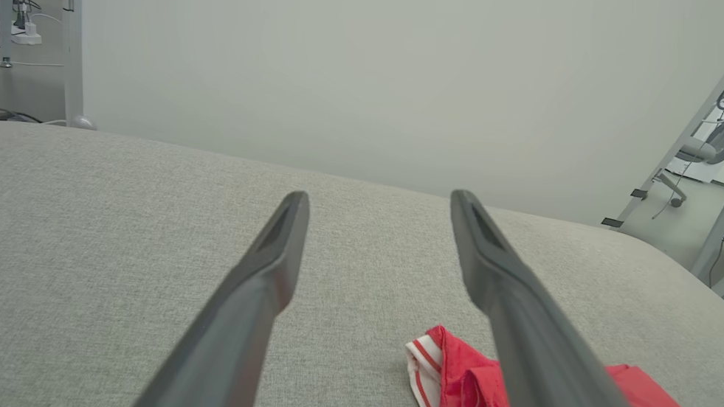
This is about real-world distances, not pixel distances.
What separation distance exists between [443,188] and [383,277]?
0.497 m

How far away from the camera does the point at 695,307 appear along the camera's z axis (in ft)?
1.563

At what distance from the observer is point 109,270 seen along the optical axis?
251 mm

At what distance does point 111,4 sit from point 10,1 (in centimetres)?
101.2

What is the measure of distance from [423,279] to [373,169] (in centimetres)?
42.7

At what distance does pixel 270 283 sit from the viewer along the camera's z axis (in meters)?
0.078

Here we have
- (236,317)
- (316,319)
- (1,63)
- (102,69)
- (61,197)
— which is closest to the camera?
(236,317)

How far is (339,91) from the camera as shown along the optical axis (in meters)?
0.642

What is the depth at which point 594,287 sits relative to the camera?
1.387 ft

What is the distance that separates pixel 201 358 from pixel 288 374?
0.619ft

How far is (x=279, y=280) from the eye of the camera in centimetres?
8.1

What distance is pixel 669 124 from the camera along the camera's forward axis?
0.749m

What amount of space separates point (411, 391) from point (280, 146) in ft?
1.770

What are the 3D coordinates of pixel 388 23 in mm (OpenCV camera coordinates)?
(45, -304, 584)

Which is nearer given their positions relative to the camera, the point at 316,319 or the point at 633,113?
the point at 316,319

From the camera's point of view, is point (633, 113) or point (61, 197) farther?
point (633, 113)

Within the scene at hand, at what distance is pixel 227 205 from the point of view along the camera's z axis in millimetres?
345

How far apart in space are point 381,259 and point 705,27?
80.4 cm

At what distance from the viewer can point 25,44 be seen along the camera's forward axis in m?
1.407

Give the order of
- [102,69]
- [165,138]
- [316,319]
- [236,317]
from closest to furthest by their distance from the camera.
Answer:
[236,317]
[316,319]
[102,69]
[165,138]

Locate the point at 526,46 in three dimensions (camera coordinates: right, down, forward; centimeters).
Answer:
(29.9, -28.6, 62.6)

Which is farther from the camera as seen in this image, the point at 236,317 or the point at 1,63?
the point at 1,63

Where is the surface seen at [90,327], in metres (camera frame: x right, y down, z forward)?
(-0.163, 0.074, 0.217)
